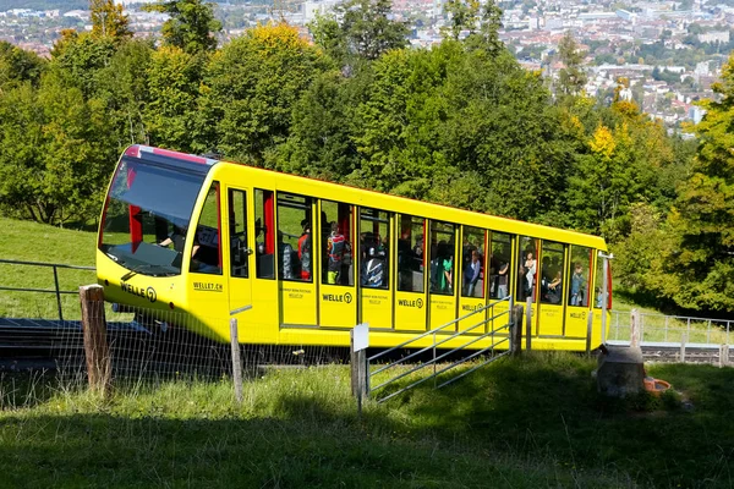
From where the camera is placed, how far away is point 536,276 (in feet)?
64.6

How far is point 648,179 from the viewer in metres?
65.8

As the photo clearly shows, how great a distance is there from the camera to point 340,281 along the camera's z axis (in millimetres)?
15445

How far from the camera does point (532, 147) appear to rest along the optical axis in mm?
55750

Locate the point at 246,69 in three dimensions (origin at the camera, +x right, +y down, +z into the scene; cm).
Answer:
(-931, -1357, 6662)

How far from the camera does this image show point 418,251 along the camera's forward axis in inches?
656

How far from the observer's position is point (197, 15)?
79.8 m

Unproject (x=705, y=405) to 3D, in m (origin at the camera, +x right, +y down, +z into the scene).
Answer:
(5.20, 2.47, 13.24)

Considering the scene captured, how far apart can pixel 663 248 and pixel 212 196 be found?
36.8 m

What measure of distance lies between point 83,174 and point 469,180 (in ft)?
77.8

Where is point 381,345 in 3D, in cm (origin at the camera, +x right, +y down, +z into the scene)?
(27, 192, 1639)

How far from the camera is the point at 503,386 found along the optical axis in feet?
46.8

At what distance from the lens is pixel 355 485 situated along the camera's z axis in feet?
25.6

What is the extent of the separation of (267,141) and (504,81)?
19672 millimetres

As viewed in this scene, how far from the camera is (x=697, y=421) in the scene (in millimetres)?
12414

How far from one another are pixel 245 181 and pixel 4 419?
18.7 feet

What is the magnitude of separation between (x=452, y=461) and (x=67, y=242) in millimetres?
25326

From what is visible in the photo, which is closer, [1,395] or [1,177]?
[1,395]

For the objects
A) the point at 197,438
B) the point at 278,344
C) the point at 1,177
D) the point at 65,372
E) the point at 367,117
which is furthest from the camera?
the point at 367,117

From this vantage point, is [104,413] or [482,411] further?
[482,411]

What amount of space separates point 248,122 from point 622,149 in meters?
27.7

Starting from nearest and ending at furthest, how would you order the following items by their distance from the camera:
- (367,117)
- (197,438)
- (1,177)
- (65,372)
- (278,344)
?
(197,438) → (65,372) → (278,344) → (1,177) → (367,117)

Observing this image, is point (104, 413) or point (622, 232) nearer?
point (104, 413)
